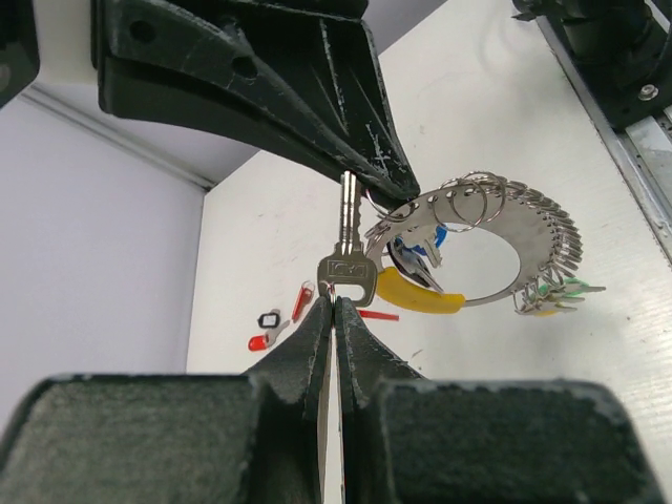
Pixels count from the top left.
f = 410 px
What's the z-distance of the spot at pixel (164, 222) from the camera? Say it as you would aloud.
=> eighty-six centimetres
Which is the more faraway one, the spot at pixel (194, 316) or the spot at pixel (19, 276)?
=> the spot at pixel (194, 316)
Can you tell if the spot at pixel (592, 158) is closer to the camera than the spot at pixel (104, 188)? (Y/N)
=> Y
Which is nearer to the camera, would you say: the spot at pixel (66, 348) or the spot at pixel (278, 374)?
=> the spot at pixel (278, 374)
How far is the spot at pixel (164, 222) away from the spot at pixel (194, 316)? Say it as you would aloud.
=> twenty-two centimetres
Taking depth into account, what's the distance between the spot at pixel (278, 374) and the spot at pixel (19, 276)? Say it as you would aloud.
=> seventy-two centimetres
